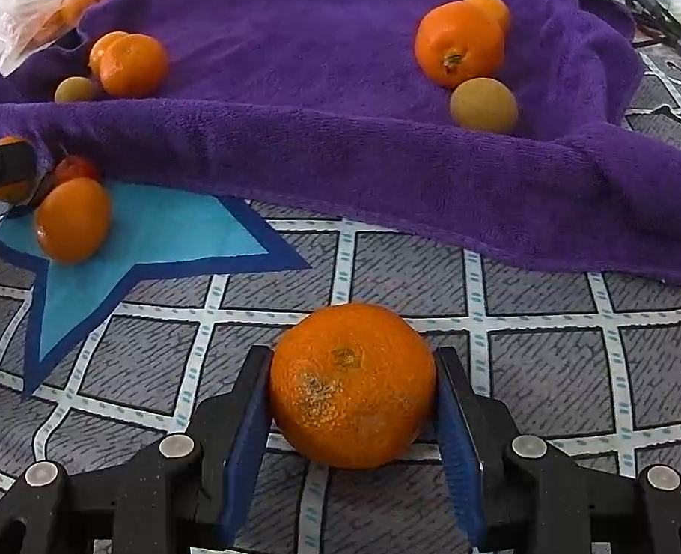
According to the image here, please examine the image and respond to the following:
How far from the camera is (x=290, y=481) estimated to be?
0.365 feet

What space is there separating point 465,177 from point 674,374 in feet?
0.298

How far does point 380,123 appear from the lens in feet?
0.449

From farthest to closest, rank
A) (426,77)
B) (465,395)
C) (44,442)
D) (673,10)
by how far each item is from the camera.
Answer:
(673,10)
(426,77)
(44,442)
(465,395)

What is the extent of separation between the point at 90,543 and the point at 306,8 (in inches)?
12.51

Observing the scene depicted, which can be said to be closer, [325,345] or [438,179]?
[325,345]

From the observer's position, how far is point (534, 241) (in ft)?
0.453

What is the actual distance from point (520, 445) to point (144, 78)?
0.238 m

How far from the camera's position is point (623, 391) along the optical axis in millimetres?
112

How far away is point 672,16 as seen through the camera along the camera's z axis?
10.02 inches

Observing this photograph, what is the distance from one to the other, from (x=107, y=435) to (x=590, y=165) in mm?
165

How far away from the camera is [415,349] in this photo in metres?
0.105

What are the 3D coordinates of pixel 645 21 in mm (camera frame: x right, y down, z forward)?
(233, -191, 255)

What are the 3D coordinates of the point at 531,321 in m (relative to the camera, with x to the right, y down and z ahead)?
(0.057, 0.014, 0.130)

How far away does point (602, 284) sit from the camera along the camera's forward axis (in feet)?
0.442

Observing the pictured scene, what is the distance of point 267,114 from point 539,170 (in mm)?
90

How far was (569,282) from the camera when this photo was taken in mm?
137

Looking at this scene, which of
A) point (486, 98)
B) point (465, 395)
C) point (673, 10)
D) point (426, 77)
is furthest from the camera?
point (673, 10)

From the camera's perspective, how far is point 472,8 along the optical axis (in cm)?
17.5

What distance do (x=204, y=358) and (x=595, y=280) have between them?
5.02 inches

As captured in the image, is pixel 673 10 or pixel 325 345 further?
pixel 673 10

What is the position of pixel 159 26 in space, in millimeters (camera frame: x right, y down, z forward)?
(-140, -188, 295)
